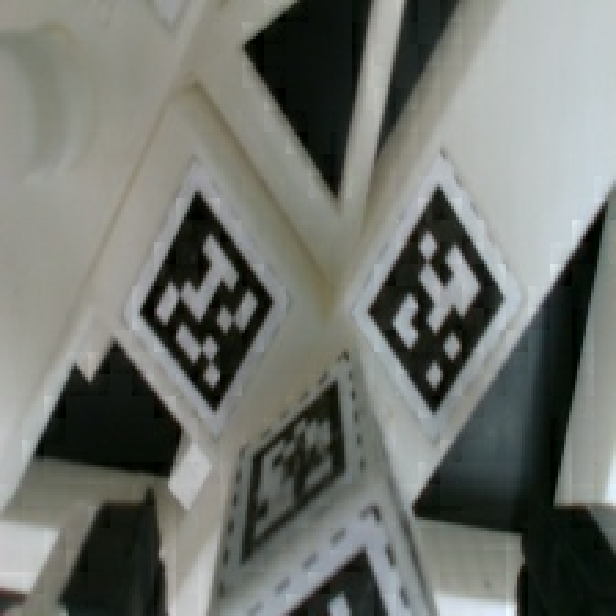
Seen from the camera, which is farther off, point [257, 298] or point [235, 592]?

point [257, 298]

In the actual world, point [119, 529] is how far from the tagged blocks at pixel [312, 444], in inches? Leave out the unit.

1.3

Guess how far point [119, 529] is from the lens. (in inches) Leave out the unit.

2.9

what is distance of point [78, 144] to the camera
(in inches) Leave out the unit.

3.5

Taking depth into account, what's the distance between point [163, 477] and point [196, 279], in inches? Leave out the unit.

4.8

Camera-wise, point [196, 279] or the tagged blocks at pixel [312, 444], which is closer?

tagged blocks at pixel [312, 444]

